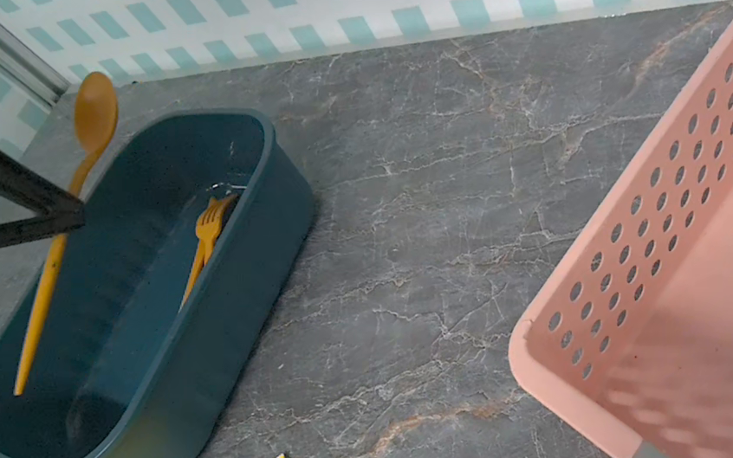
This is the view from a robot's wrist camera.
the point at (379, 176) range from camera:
441 millimetres
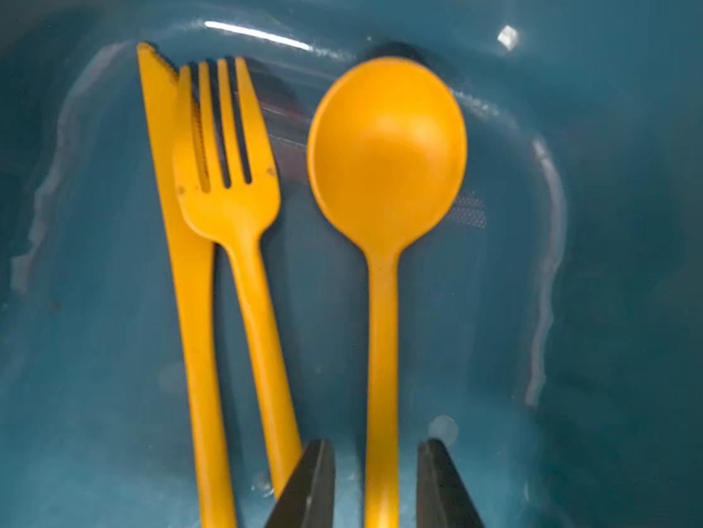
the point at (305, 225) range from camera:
118 millimetres
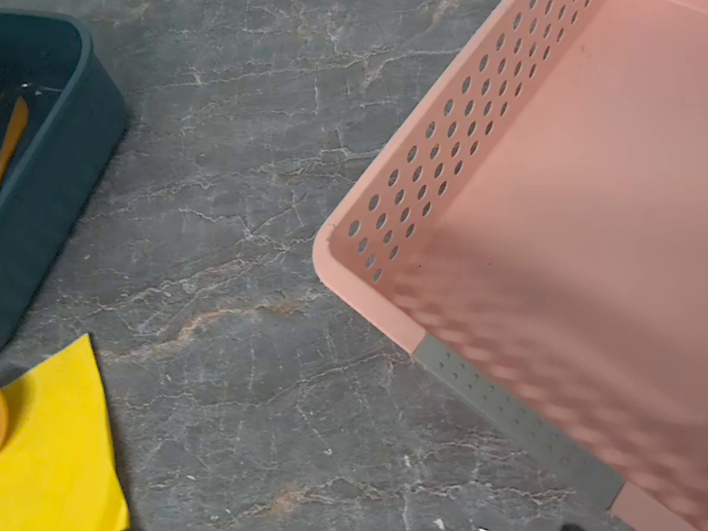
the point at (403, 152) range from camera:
254 millimetres
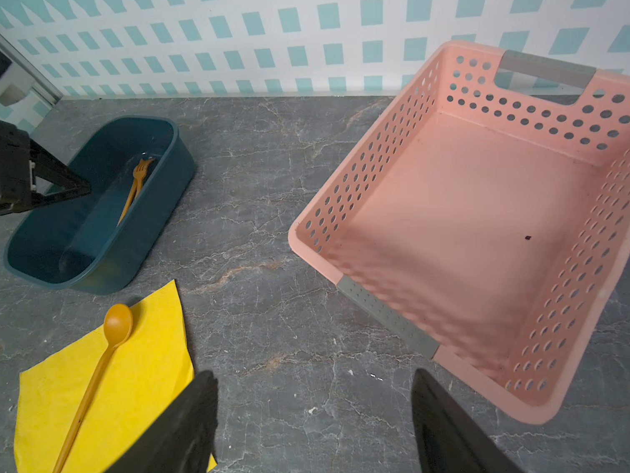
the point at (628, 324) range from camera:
238 millimetres
